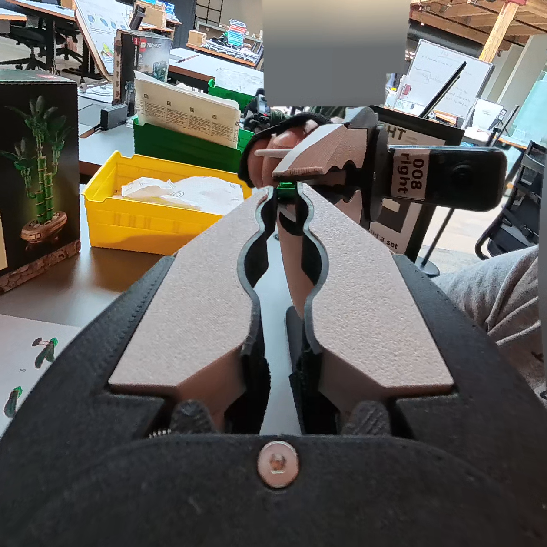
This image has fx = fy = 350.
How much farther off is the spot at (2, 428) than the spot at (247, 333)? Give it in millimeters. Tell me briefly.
That's about 283 millimetres.
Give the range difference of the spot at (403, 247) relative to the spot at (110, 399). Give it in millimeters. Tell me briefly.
Depth difference is 616 millimetres.
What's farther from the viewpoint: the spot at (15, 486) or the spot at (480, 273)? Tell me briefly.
The spot at (480, 273) lies farther out.
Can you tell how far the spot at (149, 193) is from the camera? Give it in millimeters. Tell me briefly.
I'd say 637 millimetres.
